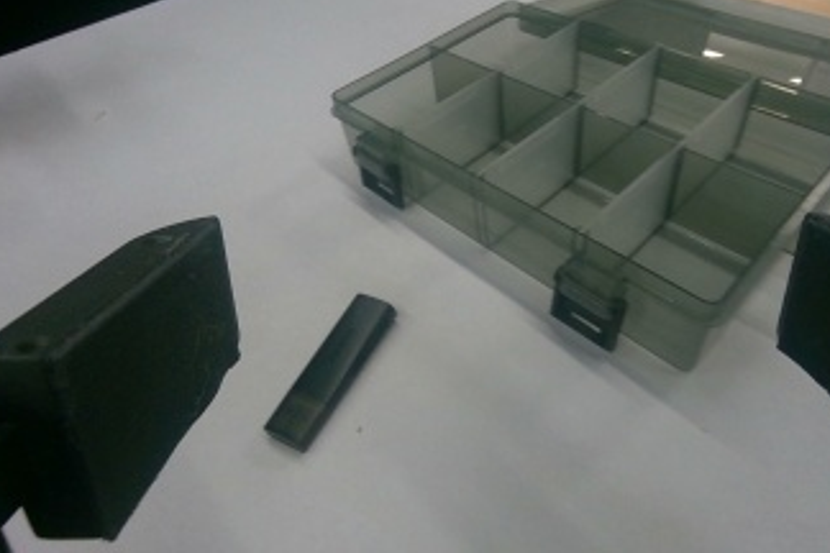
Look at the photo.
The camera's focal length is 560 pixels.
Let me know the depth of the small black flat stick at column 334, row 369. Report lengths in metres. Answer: 0.195 m
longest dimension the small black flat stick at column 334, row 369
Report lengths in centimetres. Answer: 5.9 cm
